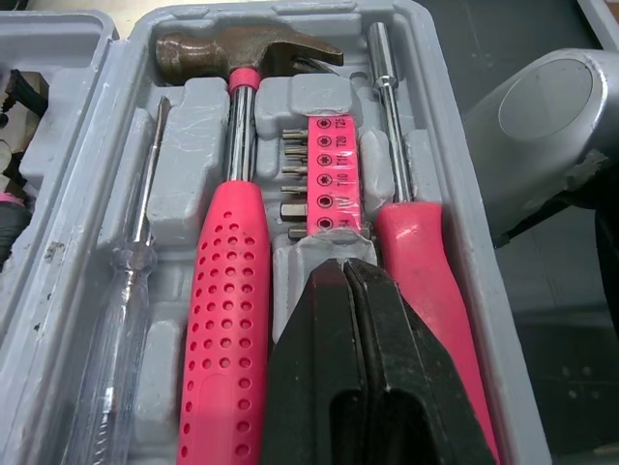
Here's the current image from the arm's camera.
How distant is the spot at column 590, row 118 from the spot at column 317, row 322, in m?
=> 0.241 m
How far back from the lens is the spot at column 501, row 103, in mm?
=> 263 mm
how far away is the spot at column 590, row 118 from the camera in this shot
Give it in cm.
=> 22.4 cm
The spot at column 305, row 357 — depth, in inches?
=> 2.5 in
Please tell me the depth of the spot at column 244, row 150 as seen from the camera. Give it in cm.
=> 11.9 cm
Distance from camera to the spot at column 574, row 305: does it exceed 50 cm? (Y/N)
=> Y
